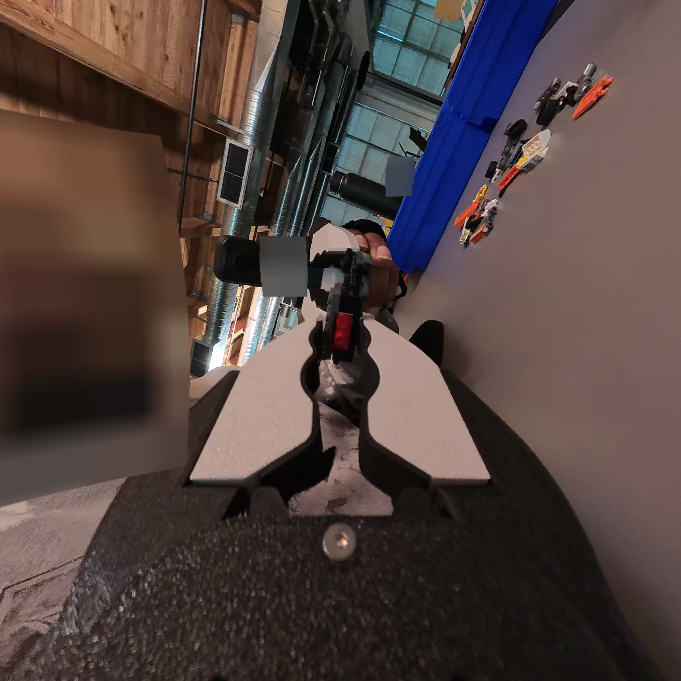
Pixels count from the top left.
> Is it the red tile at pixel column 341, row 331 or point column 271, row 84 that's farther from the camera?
point column 271, row 84
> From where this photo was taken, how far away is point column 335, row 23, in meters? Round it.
4.61
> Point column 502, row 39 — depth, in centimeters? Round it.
47
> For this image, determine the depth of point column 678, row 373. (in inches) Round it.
4
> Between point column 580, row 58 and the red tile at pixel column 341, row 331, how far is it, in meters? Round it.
0.40
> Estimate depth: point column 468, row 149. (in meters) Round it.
0.54
